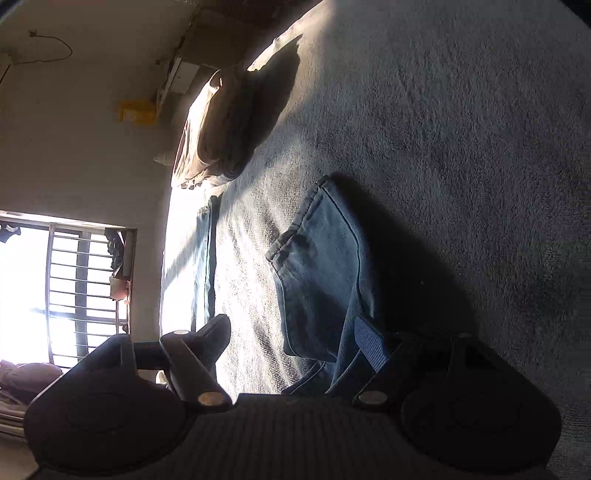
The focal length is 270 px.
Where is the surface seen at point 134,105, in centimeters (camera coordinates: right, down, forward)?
(-103.9, -96.8, 137.3)

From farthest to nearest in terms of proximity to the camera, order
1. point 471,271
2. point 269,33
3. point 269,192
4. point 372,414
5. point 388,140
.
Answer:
point 269,33
point 269,192
point 388,140
point 471,271
point 372,414

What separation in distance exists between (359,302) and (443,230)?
0.078m

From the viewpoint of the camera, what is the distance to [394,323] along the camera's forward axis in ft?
0.640

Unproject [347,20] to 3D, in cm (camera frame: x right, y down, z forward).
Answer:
(7.2, -32.2, 27.1)

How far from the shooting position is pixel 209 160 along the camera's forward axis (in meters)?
0.432

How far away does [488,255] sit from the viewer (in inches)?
5.48

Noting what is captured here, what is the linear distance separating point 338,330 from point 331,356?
0.025m

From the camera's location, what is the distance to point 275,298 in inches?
12.85

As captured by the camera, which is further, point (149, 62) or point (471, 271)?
point (149, 62)

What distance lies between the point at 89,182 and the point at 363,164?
1908mm

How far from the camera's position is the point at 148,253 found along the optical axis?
1.725 meters

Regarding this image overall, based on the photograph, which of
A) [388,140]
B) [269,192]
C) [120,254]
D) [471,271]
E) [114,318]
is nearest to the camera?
[471,271]

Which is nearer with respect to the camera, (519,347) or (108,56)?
(519,347)

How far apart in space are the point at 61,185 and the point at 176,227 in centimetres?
126.8

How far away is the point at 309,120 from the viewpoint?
12.48 inches

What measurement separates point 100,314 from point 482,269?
2.822m

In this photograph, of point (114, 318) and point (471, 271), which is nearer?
point (471, 271)

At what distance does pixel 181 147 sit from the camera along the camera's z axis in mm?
598

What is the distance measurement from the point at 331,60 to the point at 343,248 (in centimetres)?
25.5

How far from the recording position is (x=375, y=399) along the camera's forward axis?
5.8 centimetres

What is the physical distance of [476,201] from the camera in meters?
0.148

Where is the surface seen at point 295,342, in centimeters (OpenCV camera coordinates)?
(0.1, 8.5, 26.0)
